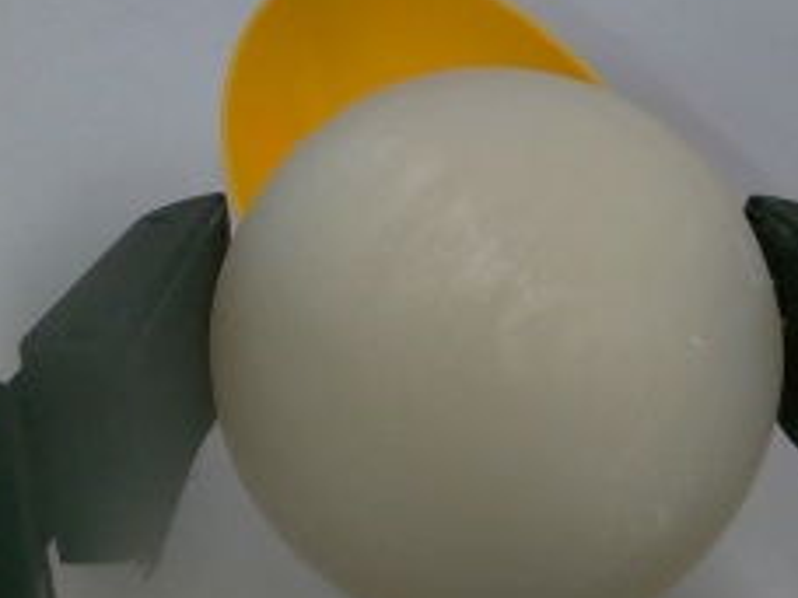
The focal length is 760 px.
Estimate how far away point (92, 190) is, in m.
0.22
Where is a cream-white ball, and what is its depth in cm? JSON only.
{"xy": [495, 337], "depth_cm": 7.1}
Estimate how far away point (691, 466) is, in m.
0.07
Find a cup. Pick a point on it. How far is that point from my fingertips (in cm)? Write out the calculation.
Where the fingertips would meet: pixel (479, 239), depth ≈ 11.2 cm
Cup: pixel (369, 54), depth ≈ 17.5 cm
Ahead = object depth - fingertip depth = 17.5 - 11.2 = 6.3 cm
Right of the fingertips ≈ -2.0 cm
Down from the fingertips ≈ -3.9 cm
Distance = √(ahead² + right² + down²) = √(6.3² + (-2.0)² + (-3.9)²) = 7.7 cm
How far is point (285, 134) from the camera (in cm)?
16.7
